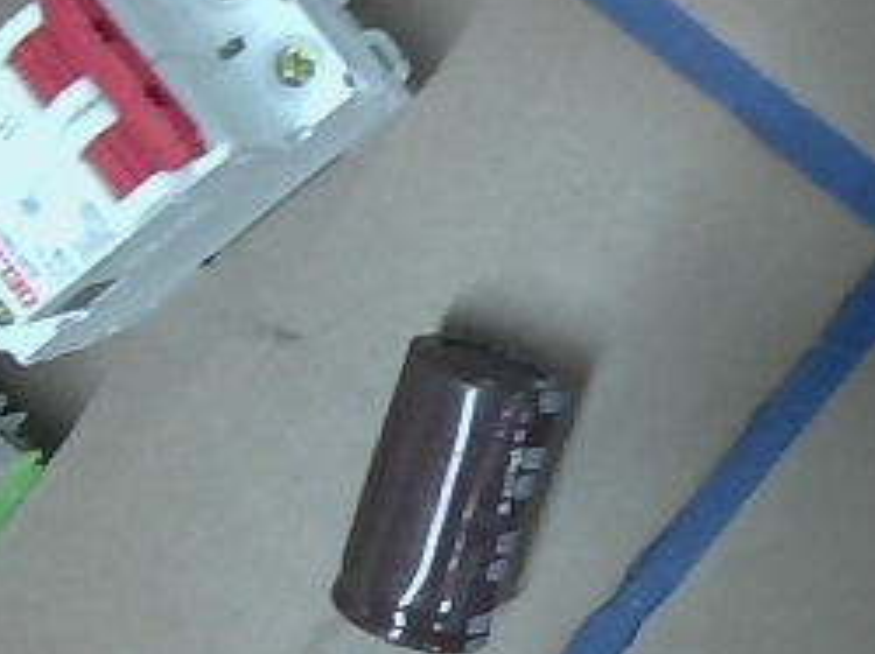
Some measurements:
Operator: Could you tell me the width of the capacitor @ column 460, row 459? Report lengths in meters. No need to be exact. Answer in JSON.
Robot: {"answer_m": 0.03}
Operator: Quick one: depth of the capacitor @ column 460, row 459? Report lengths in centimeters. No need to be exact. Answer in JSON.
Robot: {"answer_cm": 28}
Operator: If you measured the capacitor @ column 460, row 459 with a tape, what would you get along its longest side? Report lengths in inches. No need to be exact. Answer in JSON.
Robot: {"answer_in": 2}
